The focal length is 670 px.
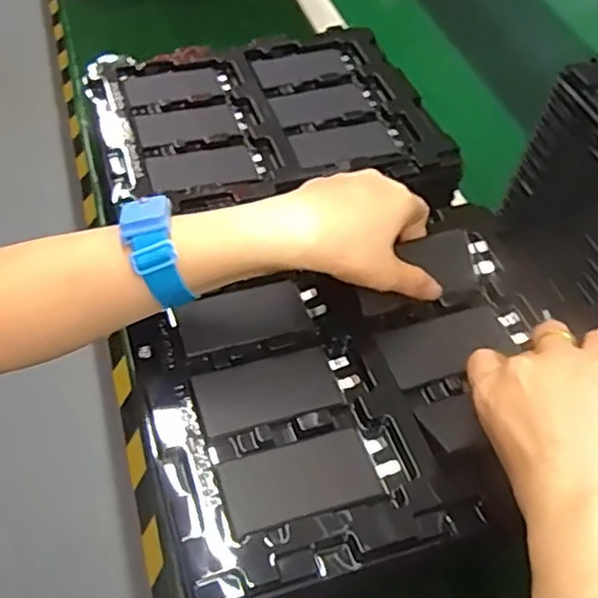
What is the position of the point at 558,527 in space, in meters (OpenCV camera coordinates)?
(0.100, 0.088, 0.265)

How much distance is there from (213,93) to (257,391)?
0.312m

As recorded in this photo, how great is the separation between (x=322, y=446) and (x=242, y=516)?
0.204 ft

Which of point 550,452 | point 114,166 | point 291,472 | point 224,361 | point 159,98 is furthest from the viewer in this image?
point 159,98

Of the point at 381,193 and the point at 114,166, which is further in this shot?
the point at 114,166

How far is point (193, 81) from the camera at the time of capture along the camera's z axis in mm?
606

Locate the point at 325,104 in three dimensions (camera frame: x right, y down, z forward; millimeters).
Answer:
(23, -169, 591)

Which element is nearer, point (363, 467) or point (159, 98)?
point (363, 467)

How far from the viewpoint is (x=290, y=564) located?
33.5 cm

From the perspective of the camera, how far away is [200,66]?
2.028 ft

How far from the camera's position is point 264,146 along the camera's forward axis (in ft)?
1.821

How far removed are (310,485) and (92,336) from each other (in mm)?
152

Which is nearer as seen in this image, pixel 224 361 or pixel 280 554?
pixel 280 554

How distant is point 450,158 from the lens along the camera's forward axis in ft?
1.793

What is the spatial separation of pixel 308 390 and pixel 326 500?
7.0 centimetres

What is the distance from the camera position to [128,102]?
0.581m

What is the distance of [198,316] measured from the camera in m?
0.433

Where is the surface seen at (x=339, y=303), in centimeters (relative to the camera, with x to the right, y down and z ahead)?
(2.7, 0.3, 45.0)

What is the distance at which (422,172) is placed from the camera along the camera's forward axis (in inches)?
21.21

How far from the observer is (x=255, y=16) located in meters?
0.926

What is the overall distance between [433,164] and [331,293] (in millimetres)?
156

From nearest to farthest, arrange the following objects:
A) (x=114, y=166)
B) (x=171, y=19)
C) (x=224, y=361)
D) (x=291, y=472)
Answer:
1. (x=291, y=472)
2. (x=224, y=361)
3. (x=114, y=166)
4. (x=171, y=19)
